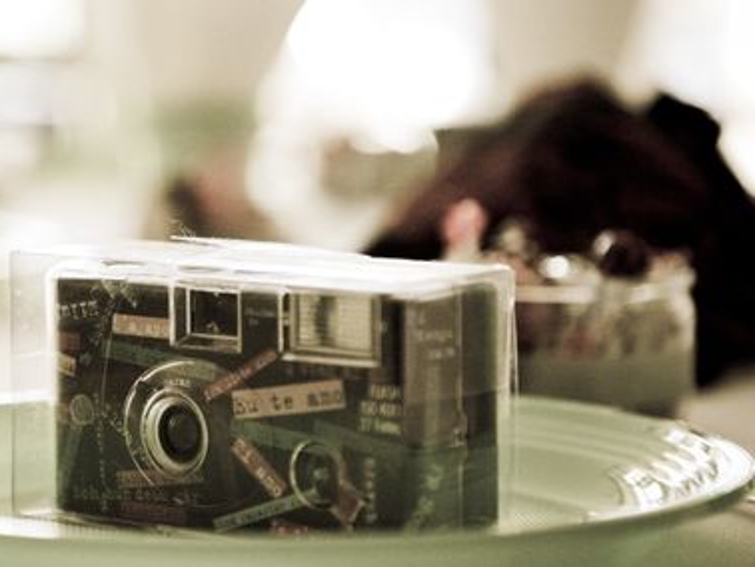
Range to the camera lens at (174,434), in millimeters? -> 625mm.
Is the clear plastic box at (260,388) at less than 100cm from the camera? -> Yes.
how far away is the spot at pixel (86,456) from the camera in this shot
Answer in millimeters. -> 641mm.
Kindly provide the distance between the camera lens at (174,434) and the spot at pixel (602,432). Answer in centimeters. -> 13.0cm.
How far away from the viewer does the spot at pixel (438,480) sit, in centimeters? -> 58.8cm.
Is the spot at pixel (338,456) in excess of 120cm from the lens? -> No.
